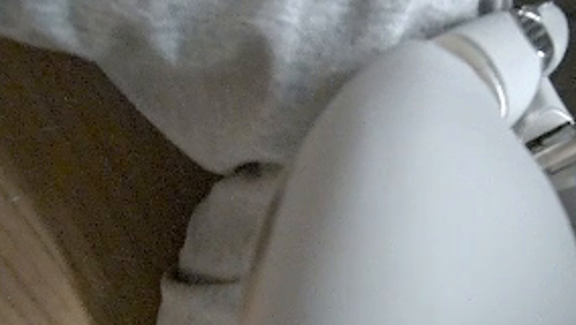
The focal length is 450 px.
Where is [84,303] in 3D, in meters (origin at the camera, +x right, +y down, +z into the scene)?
(-0.091, 0.062, 0.244)

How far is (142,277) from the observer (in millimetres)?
274

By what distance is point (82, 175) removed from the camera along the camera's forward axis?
0.238 meters

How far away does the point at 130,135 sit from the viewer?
26.0 cm

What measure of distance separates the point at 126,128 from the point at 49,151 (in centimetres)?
4.0

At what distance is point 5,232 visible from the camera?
0.211m

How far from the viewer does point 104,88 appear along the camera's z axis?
9.64 inches

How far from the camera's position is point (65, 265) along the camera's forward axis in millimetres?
234

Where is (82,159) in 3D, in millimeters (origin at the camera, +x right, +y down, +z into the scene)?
(-88, 0, 238)

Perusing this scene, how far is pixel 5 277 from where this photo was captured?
8.36 inches

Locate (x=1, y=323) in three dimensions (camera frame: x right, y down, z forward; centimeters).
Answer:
(-10.7, 5.9, 21.2)

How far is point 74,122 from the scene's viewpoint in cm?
23.3

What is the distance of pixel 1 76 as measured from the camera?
206 millimetres
